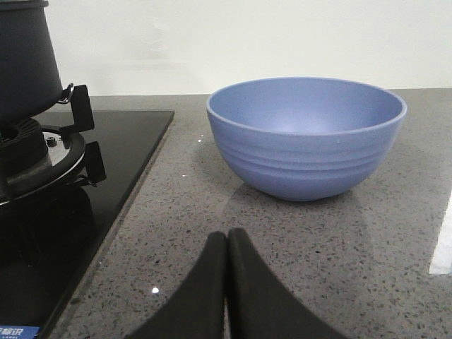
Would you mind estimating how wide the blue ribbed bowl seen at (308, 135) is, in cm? approximately 12.3 centimetres
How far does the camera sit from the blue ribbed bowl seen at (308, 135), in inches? approximately 8.1 inches
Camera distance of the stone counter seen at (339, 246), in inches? approximately 8.9 inches
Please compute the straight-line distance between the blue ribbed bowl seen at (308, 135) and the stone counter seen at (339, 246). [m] approximately 0.078 metres
